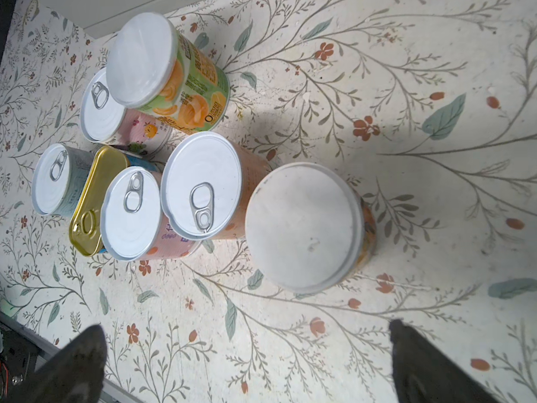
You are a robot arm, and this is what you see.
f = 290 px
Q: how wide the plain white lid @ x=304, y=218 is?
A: The width of the plain white lid @ x=304, y=218 is 6.5 centimetres.
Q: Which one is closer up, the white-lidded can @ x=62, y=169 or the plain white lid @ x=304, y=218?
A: Between the white-lidded can @ x=62, y=169 and the plain white lid @ x=304, y=218, the one closer to the camera is the plain white lid.
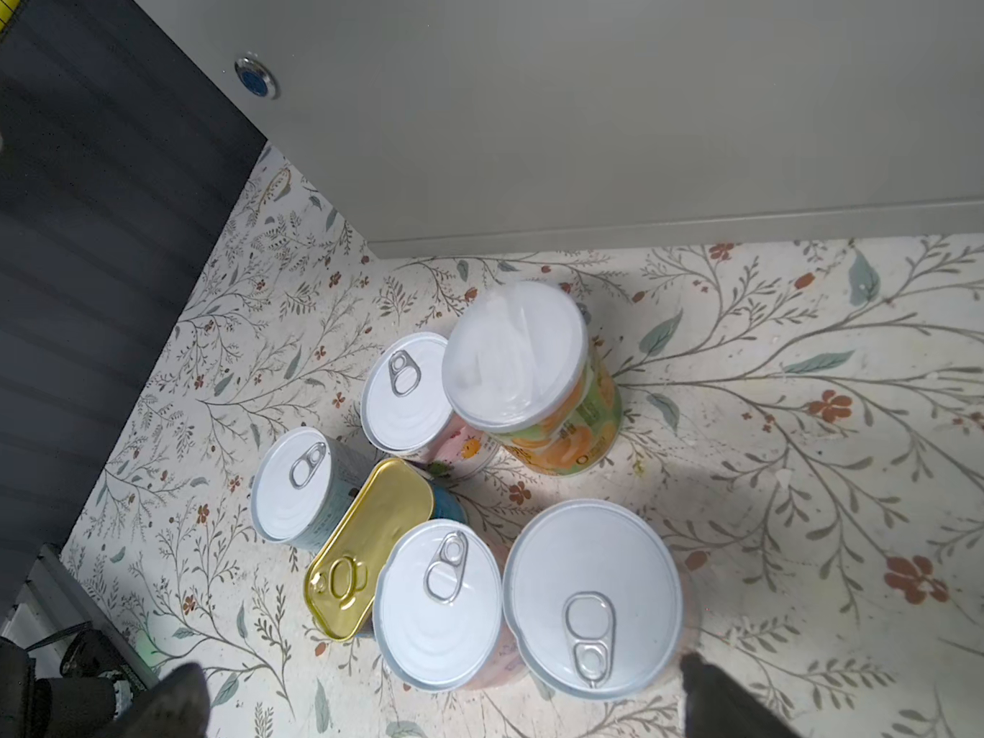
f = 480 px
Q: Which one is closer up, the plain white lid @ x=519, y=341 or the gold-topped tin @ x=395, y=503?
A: Between the plain white lid @ x=519, y=341 and the gold-topped tin @ x=395, y=503, the one closer to the camera is the plain white lid.
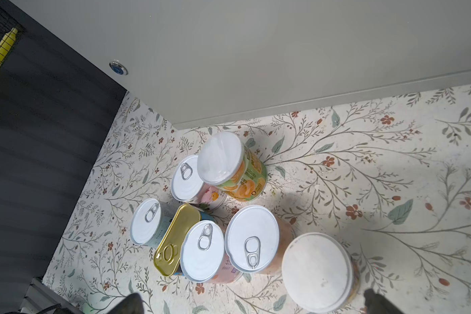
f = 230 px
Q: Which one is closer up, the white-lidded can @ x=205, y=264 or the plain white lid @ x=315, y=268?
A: Between the white-lidded can @ x=205, y=264 and the plain white lid @ x=315, y=268, the one closer to the camera is the plain white lid.
